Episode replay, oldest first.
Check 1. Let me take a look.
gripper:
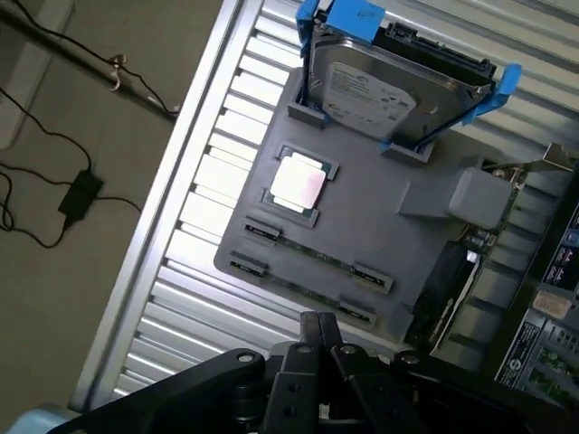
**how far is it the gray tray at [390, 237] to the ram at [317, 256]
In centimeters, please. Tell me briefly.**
7.1 cm

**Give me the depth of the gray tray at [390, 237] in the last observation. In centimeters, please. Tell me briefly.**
Looks like 33.4 cm.

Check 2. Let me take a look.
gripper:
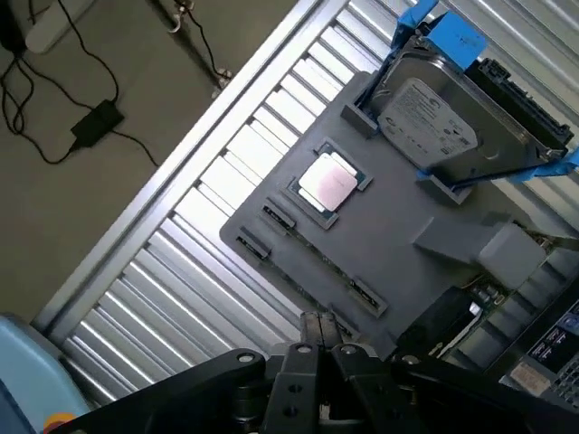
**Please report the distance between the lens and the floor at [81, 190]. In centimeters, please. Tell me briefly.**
Roughly 124.3 cm.

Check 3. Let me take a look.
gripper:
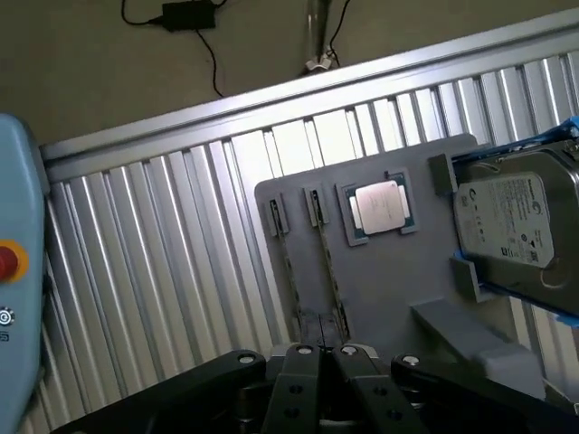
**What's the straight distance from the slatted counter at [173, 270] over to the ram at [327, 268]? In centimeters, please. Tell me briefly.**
About 14.9 cm.

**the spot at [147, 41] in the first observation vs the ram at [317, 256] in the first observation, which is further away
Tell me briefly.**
the spot at [147, 41] in the first observation

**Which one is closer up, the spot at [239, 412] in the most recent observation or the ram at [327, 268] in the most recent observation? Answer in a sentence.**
It looks like the spot at [239, 412] in the most recent observation is nearer.

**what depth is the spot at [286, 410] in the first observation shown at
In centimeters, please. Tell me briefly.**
It's about 7.6 cm away.

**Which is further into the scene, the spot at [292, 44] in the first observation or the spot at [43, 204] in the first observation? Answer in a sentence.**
It would be the spot at [43, 204] in the first observation.

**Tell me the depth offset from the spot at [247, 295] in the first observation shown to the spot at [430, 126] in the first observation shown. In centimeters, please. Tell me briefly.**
Just about -10.5 cm.

